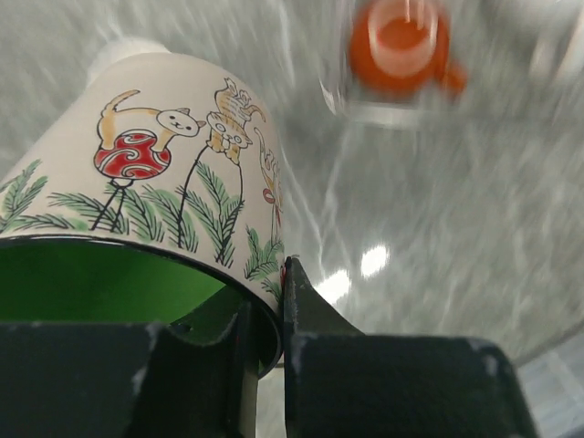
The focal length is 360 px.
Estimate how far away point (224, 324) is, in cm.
7.8
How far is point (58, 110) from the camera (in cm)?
39.9
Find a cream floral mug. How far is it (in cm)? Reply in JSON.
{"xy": [142, 205], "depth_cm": 8.5}
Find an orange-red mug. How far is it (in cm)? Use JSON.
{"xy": [400, 40], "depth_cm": 26.8}
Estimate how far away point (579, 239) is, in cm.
35.6
